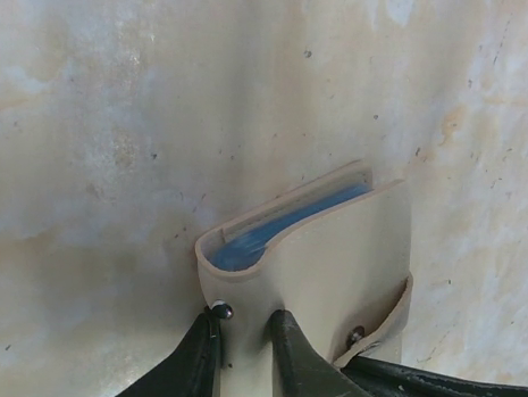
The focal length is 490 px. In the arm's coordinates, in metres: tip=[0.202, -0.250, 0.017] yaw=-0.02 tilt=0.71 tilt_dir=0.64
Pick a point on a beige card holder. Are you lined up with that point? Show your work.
Beige card holder: pixel (328, 273)
Where the gripper would land if lowered straight down: (245, 323)
Error right in the picture ≈ 0.027 m
Error up in the picture ≈ 0.013 m
Picture right, in the arm's axes = (cos(yaw), sin(yaw)) = (cos(-0.02), sin(-0.02)) = (1.000, -0.020)
Picture up, in the arm's axes = (-sin(yaw), cos(yaw)) = (0.020, 1.000)
Move = error right × picture right + error up × picture up = 0.027 × (1.000, -0.020) + 0.013 × (0.020, 1.000) = (0.027, 0.012) m
Goal = tip + move = (0.202, -0.250) + (0.027, 0.012) = (0.229, -0.238) m
Length of the move = √(0.027² + 0.012²) = 0.030 m
Lined up (within 0.02 m)? 0.030 ≥ 0.02, so no
